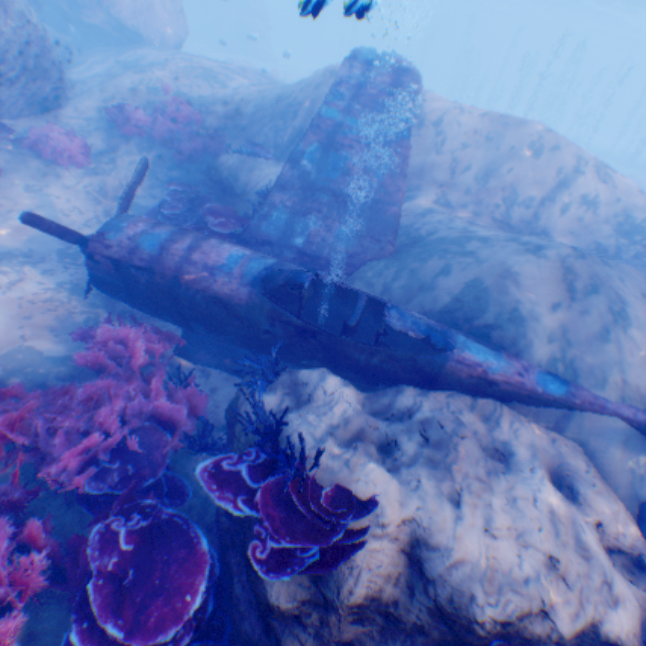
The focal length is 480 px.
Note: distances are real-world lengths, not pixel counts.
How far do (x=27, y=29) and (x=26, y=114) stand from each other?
210 cm

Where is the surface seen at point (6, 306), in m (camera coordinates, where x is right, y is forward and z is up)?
(-4.85, 7.52, 0.29)

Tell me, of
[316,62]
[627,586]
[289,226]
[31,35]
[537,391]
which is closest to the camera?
[627,586]

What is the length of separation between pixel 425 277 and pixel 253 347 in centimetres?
284

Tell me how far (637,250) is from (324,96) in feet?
22.9

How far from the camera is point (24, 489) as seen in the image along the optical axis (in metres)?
5.09

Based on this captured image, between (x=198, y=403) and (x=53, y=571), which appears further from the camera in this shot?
(x=198, y=403)

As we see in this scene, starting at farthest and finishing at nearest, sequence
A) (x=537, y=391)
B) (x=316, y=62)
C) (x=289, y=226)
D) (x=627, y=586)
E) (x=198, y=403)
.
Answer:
(x=316, y=62)
(x=289, y=226)
(x=198, y=403)
(x=537, y=391)
(x=627, y=586)

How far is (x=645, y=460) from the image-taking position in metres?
5.71

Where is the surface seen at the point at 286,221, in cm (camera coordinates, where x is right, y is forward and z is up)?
(-65, 865, 186)

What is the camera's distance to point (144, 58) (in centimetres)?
1689

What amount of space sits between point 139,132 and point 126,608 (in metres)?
12.2

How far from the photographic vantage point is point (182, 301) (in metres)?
7.11

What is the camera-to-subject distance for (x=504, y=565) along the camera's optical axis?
420 cm

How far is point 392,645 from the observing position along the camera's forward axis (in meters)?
4.28

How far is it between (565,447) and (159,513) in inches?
176

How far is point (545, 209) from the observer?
10.1 m

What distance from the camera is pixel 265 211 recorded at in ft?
28.7

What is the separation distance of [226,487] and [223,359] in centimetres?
350

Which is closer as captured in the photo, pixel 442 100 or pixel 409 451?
pixel 409 451

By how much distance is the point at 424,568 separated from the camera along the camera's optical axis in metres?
4.19

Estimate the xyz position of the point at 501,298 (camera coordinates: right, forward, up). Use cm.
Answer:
(244, 656, 35)

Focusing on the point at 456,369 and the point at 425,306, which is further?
the point at 425,306
